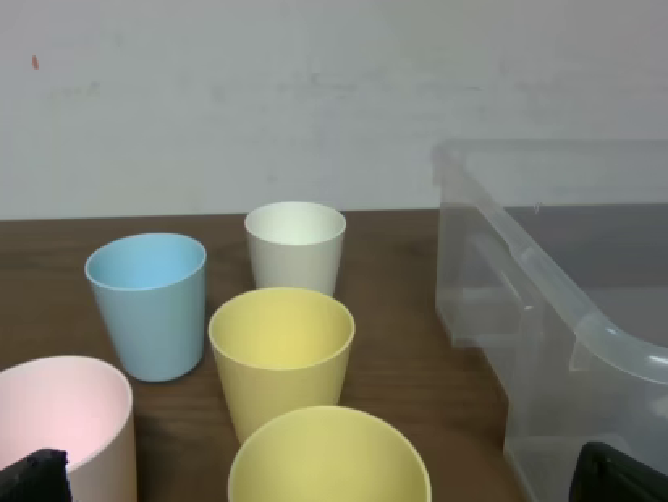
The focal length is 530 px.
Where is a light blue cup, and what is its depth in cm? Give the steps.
Location: (143, 271)
Endpoints: (146, 233), (146, 381)
Apparent span = 381 - 233 = 148 px
Physical span ~ 10.0 cm
Distance from the camera = focal length * physical span / apparent span = 530 * 10.0 / 148 = 35.8 cm
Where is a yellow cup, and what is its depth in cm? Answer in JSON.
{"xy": [280, 329], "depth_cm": 31.8}
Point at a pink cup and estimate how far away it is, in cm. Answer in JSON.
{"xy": [54, 405], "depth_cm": 25.9}
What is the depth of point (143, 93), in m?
0.52
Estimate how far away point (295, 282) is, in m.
0.38
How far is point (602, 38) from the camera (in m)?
0.53
